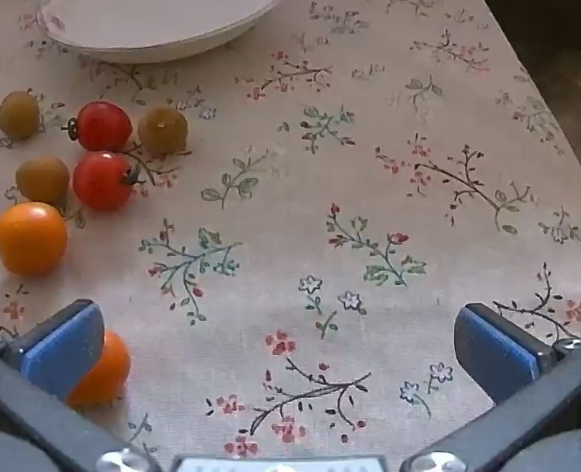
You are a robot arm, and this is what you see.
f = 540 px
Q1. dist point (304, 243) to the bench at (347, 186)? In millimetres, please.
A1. 42 millimetres

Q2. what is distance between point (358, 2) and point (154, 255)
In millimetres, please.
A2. 260 millimetres

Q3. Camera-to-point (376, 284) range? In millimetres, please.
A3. 228 millimetres

